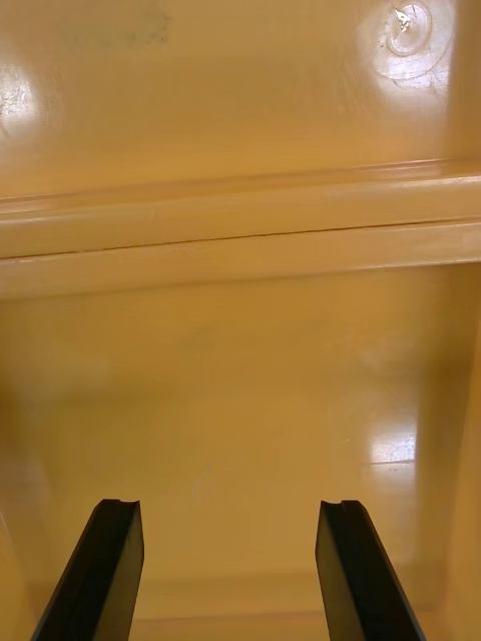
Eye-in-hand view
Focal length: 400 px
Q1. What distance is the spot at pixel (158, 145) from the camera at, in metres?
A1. 0.187 m

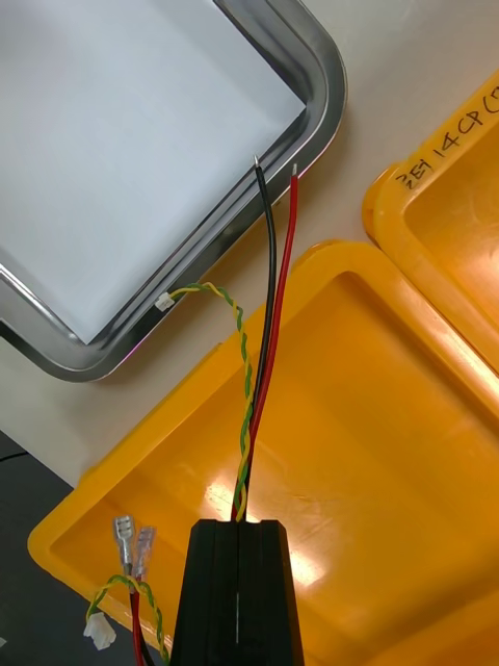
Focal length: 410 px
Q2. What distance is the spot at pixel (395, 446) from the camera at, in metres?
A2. 0.304 m

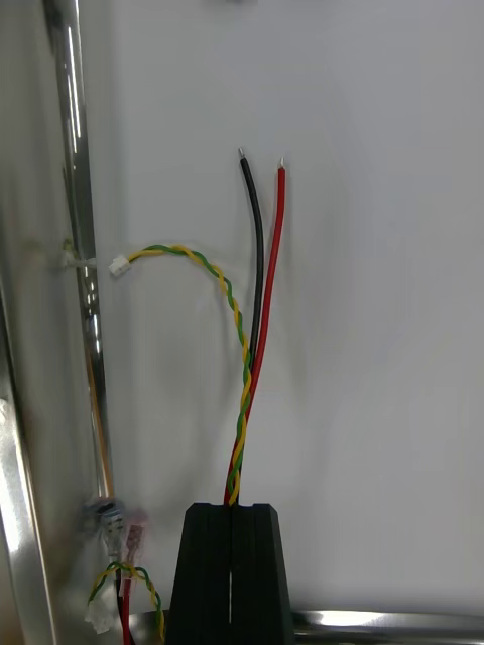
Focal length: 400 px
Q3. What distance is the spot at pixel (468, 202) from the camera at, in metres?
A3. 0.111 m

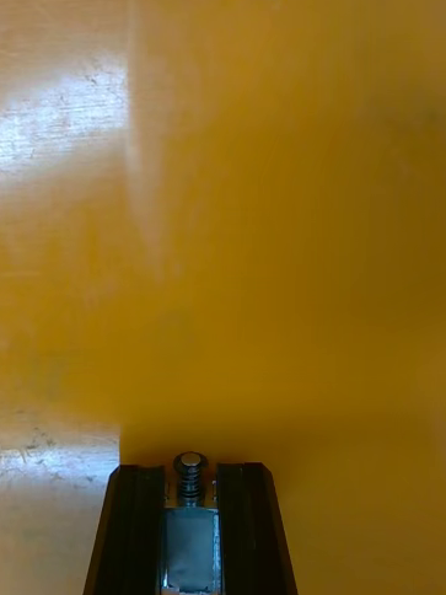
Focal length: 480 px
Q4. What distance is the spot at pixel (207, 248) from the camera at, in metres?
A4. 0.089 m

